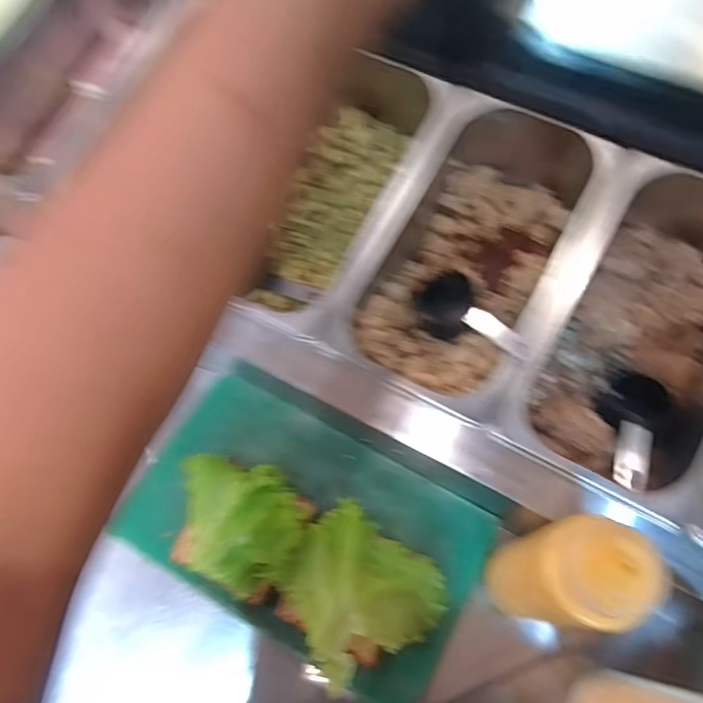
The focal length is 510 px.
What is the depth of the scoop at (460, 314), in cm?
48.2
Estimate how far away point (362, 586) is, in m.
0.423
